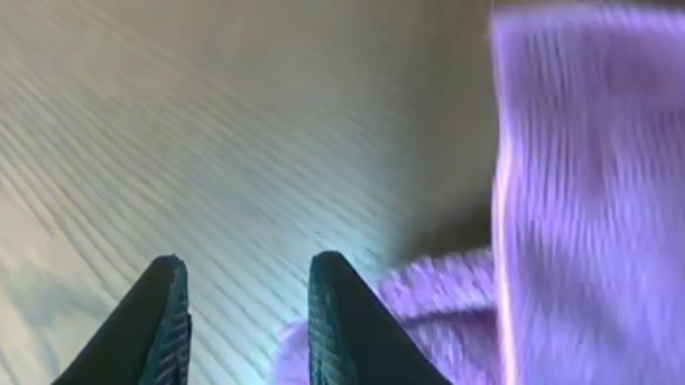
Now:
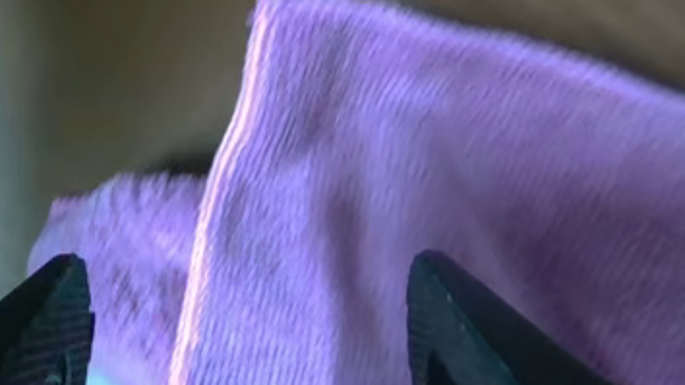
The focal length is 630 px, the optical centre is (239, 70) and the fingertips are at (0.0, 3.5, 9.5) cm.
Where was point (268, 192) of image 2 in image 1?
[563, 226]
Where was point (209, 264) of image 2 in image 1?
[519, 300]
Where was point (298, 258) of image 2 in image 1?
[622, 299]
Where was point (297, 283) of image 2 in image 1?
[630, 328]
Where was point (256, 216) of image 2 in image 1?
[560, 253]
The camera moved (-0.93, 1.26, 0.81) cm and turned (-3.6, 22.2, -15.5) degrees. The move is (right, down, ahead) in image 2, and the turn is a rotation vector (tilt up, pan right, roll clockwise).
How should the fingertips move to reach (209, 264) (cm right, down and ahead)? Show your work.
Same point in image 1: (519, 300)
Lens distortion: small
Without the rotation = (519, 300) rotated by (3.6, -22.2, 15.5) degrees = (200, 271)
Disparity in x = 200 - 209 = -9 px, too small to triangulate
Depth ≈ 17.4 cm
Right of the camera = (x - centre x) × depth / focal length = (209 - 239) × 17.4 / 630 = -0.8 cm
Down from the camera = (y - centre y) × depth / focal length = (264 - 70) × 17.4 / 630 = 5.4 cm
From the fingertips = (right, down, depth) - fingertips = (-0.8, 5.4, 17.4) - (0.0, 3.5, 9.5) = (-0.8, 1.9, 7.9) cm
Between the fingers? no
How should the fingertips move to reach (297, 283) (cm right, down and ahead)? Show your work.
Same point in image 1: (630, 328)
Lens distortion: too large to triangulate
Depth ≈ 17.3 cm
Right of the camera = (x - centre x) × depth / focal length = (297 - 239) × 17.3 / 630 = 1.6 cm
Down from the camera = (y - centre y) × depth / focal length = (283 - 70) × 17.3 / 630 = 5.8 cm
From the fingertips = (right, down, depth) - fingertips = (1.6, 5.8, 17.3) - (0.0, 3.5, 9.5) = (1.6, 2.3, 7.8) cm
Between the fingers? no
